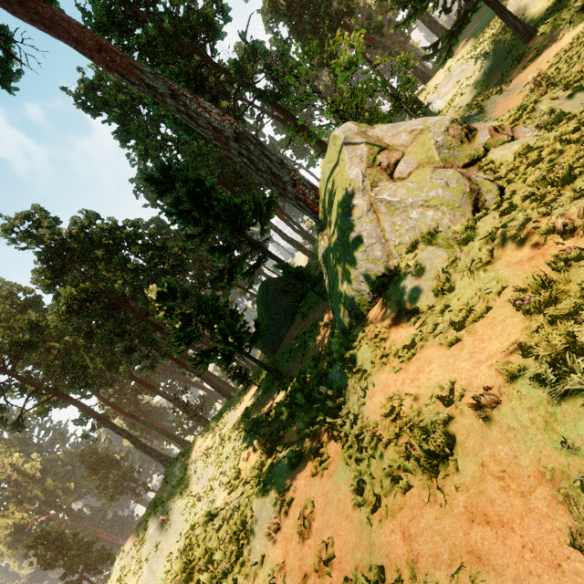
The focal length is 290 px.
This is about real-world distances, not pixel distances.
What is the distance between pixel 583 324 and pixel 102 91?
5288cm

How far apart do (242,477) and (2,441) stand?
95.7 m

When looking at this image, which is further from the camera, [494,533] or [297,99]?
[297,99]

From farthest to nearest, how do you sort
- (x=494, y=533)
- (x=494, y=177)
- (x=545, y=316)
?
(x=494, y=177) → (x=545, y=316) → (x=494, y=533)

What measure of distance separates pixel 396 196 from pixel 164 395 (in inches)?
1899

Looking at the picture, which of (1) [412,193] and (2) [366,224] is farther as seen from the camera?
(2) [366,224]

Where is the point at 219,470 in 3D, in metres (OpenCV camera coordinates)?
(-4.95, 12.17, 19.92)

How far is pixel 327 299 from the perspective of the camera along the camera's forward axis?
17.2 m

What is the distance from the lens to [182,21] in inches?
719

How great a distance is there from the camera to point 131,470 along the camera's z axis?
62.2 metres

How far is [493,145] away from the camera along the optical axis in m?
7.97

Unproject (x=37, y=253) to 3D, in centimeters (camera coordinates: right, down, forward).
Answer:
(-2569, -392, 2952)

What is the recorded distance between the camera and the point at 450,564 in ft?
10.9

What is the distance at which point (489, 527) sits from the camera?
10.5ft

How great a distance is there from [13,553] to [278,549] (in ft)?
325

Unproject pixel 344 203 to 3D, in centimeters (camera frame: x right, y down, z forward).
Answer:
(184, -309, 1023)

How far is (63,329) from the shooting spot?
40.8 metres

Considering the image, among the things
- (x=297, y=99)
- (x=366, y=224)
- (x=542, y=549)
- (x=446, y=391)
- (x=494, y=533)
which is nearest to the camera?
(x=542, y=549)

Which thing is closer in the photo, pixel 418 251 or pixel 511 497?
pixel 511 497

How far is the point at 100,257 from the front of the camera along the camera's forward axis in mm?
27688

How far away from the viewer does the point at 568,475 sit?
2.68m

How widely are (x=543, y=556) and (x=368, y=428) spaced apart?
3525 mm

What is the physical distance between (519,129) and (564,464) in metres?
9.01
